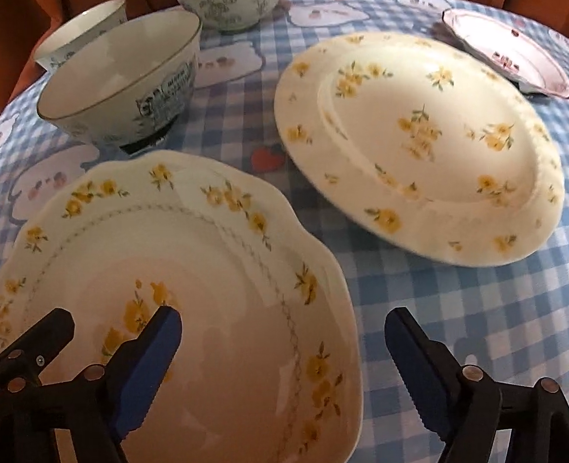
how far away is the spot at (210, 397) from the camera in this shot
1) 2.9 inches 2) 4.8 inches
Answer: 2) 4.8 inches
Can you see whether the spot at (321, 265) or the spot at (41, 221) is farther from the camera?
1) the spot at (41, 221) 2) the spot at (321, 265)
Answer: 1) the spot at (41, 221)
Am I right that the spot at (281, 48) is closer to the camera than the spot at (131, 315), or not?
1) No 2) Yes
Answer: 1) No
Let me know the depth of the spot at (373, 391).
1) 5.0 inches 2) 2.9 inches
Answer: 1) 5.0 inches
What depth would a depth sensor at the camera report for the spot at (49, 345)?
1) 7.8 inches 2) 15.2 inches 3) 4.0 inches
Answer: 3) 4.0 inches
